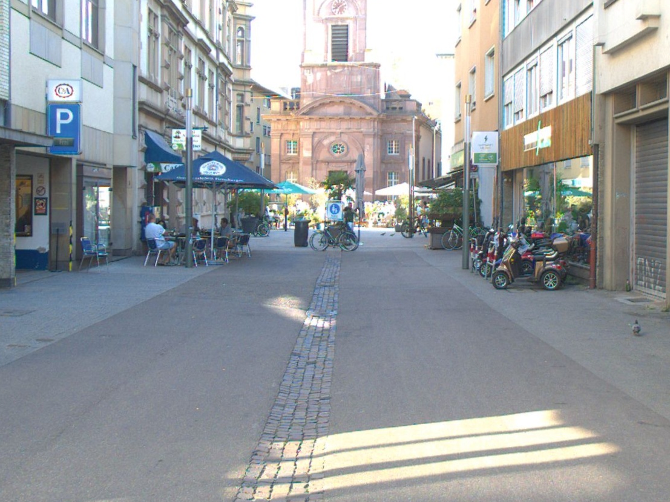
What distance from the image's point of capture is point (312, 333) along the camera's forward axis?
13557mm

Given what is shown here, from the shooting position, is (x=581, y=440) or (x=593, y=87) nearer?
(x=581, y=440)

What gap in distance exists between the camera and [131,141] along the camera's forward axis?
27.9 metres

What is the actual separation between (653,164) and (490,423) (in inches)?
453

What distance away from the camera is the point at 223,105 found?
170 ft

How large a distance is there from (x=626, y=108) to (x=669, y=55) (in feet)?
11.6

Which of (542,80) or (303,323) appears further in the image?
(542,80)

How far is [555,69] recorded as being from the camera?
75.2ft

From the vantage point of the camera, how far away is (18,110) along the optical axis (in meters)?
19.4

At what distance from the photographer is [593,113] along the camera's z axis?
19.2 meters

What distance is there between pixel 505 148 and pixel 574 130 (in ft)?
31.2

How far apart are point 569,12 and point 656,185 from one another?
5669 millimetres

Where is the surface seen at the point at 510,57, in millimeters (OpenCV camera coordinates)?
(5347, -5621, 29372)

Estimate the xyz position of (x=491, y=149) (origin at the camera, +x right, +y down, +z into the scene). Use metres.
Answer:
(4.96, -3.09, 30.75)

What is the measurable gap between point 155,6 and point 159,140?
428cm

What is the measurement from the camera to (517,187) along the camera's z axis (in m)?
30.6

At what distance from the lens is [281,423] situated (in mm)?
7448

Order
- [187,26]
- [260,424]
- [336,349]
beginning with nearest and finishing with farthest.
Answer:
[260,424]
[336,349]
[187,26]

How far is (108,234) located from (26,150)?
23.1ft

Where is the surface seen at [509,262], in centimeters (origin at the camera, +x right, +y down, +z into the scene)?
(355, 23, 1971)

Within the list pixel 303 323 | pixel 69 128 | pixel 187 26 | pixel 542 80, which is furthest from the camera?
pixel 187 26

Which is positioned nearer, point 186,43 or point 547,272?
point 547,272

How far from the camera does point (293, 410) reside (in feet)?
26.6
